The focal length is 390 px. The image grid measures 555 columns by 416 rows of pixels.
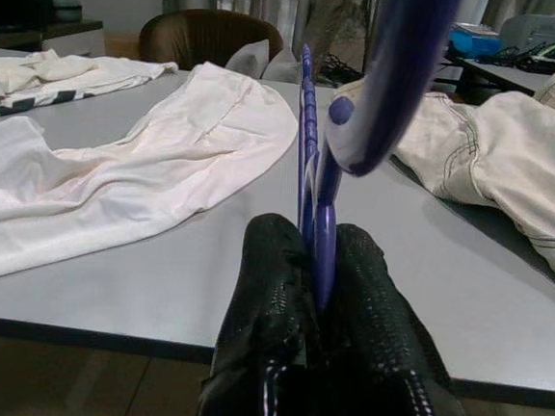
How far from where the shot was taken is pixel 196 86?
1.998 ft

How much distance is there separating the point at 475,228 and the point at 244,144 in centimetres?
26.7

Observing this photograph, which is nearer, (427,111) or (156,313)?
(156,313)

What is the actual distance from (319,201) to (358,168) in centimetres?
2.1

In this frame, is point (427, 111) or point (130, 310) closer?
point (130, 310)

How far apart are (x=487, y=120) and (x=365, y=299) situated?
456mm

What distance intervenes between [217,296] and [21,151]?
0.19 metres

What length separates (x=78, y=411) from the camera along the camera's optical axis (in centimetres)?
84.8

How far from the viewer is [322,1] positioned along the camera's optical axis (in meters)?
1.39

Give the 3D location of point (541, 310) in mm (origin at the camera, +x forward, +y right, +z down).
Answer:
(273, 189, 73)

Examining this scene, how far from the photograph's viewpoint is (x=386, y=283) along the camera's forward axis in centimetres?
6.9

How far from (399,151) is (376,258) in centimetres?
42.3

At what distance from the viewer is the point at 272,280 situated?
66mm

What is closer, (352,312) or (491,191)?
(352,312)

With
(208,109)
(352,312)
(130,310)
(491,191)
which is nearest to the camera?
(352,312)

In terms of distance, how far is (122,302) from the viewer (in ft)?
0.79

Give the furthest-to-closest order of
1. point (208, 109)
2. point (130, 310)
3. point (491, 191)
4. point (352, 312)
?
point (208, 109) > point (491, 191) > point (130, 310) > point (352, 312)

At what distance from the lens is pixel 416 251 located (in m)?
0.32

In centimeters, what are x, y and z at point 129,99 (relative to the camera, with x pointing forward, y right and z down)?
(59.1, -22.5, -16.5)

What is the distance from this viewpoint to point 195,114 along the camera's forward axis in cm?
52.0

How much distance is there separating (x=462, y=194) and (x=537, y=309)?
0.14 metres

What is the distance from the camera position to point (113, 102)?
576 mm

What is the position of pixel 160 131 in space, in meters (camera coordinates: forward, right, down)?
(0.451, -0.135, -0.089)
